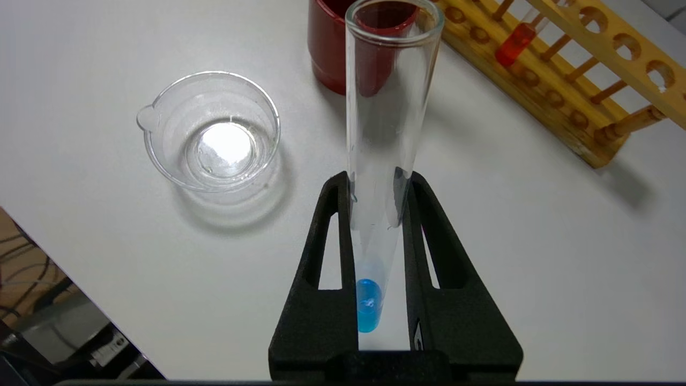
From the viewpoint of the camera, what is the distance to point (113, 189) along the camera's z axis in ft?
0.83

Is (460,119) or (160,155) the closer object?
(160,155)

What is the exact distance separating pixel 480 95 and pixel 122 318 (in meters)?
0.34

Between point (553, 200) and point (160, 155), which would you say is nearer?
point (160, 155)

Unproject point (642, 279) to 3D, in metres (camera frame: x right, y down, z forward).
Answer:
(0.254, 0.070, 0.296)

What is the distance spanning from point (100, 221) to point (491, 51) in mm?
349

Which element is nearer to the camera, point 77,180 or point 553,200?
point 77,180

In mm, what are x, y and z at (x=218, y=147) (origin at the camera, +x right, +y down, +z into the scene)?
(-99, -39, 271)

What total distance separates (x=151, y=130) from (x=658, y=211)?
428 millimetres

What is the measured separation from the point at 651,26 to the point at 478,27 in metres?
0.21

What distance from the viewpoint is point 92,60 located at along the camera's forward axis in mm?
274

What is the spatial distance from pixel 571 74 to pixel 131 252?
1.293 ft

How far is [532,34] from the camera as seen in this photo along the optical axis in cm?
28.1

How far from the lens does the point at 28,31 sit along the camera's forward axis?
0.892 feet

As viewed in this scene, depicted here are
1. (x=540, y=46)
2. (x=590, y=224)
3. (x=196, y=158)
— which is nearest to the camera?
(x=196, y=158)

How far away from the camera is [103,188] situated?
0.824 feet

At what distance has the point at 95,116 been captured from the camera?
26.3cm

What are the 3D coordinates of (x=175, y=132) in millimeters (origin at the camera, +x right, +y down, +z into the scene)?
(-128, -48, 262)

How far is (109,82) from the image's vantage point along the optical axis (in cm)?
27.2

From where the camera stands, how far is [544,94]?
31.4cm

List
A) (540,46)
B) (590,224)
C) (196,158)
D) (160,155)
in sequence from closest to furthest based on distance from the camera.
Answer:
(160,155) → (196,158) → (590,224) → (540,46)

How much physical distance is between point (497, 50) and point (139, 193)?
0.32 m

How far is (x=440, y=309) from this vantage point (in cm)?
8.5
